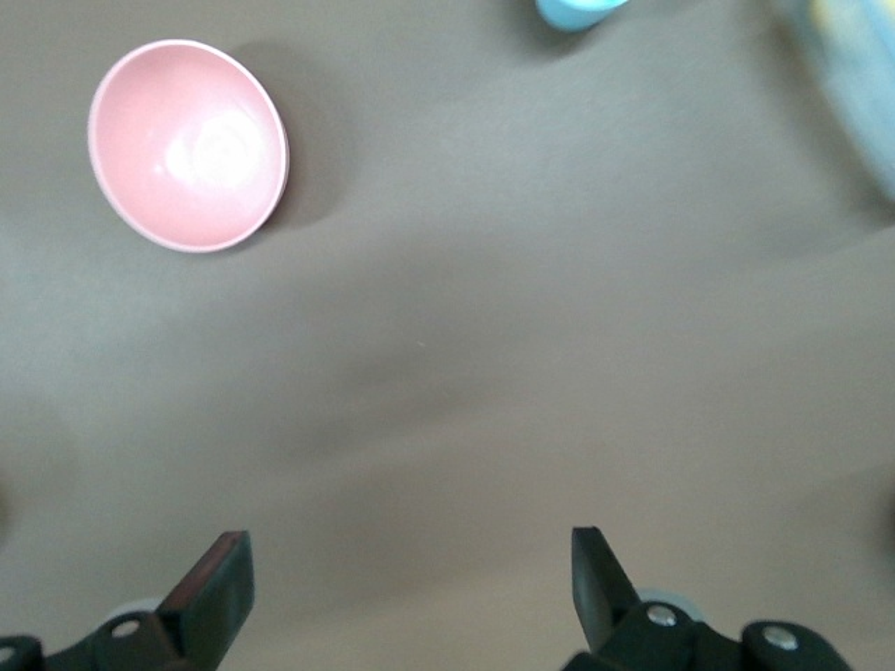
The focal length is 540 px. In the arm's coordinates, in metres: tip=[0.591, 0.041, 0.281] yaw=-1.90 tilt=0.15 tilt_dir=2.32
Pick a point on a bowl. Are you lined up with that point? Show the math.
Bowl: pixel (188, 146)
Where the gripper would land: (459, 325)
Error right in the picture: about -0.201 m
Error up in the picture: about 0.140 m
Picture right, in the arm's axes = (cos(yaw), sin(yaw)) = (cos(-1.90), sin(-1.90)) = (-0.323, -0.946)
Picture up, in the arm's axes = (-sin(yaw), cos(yaw)) = (0.946, -0.323)
Move = error right * picture right + error up * picture up = -0.201 * (-0.323, -0.946) + 0.140 * (0.946, -0.323) = (0.197, 0.145) m
New position = tip + move = (0.591, 0.041) + (0.197, 0.145) = (0.788, 0.186) m
Distance to move = sqrt(0.197^2 + 0.145^2) = 0.245 m
Lined up (within 0.02 m)? 0.245 >= 0.02, so no
